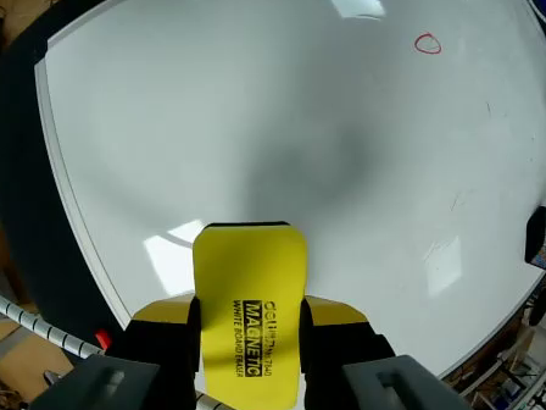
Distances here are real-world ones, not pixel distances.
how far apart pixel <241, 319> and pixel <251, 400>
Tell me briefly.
Roughly 49 mm.
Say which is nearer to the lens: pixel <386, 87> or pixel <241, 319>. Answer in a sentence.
It's pixel <241, 319>.
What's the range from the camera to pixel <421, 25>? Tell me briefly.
Close to 185 mm.
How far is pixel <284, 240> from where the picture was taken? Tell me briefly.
About 102 mm.
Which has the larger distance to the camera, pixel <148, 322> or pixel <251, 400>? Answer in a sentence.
That's pixel <251, 400>.
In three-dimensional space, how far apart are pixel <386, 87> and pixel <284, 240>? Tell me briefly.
~173 mm
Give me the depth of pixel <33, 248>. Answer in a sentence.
It's roughly 179 mm from the lens.
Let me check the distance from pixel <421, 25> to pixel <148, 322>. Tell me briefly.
Around 319 mm, point to point.
